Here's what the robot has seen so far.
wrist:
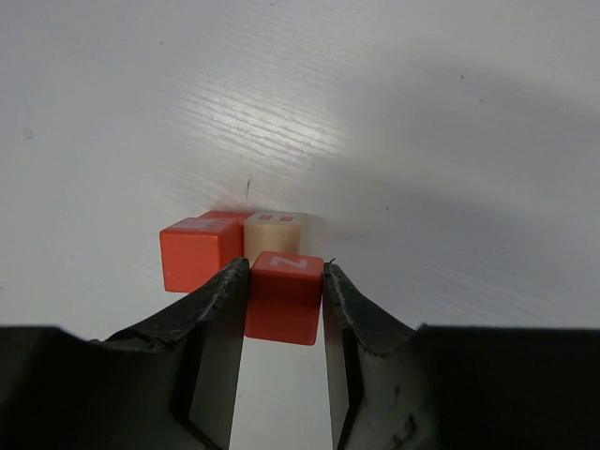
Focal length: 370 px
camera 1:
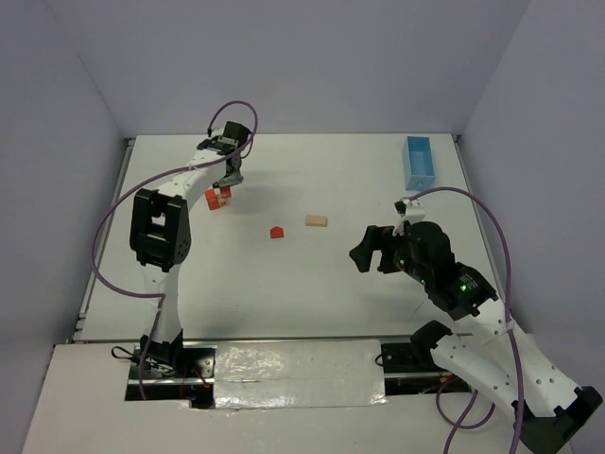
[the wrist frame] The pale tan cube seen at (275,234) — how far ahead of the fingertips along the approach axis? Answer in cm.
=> About 3.6 cm along the axis.
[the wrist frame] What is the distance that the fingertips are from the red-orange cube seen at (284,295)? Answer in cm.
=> Around 1.1 cm to the red-orange cube seen at (284,295).
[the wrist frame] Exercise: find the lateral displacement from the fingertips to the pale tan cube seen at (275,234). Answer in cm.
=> Looks like 0.7 cm left.
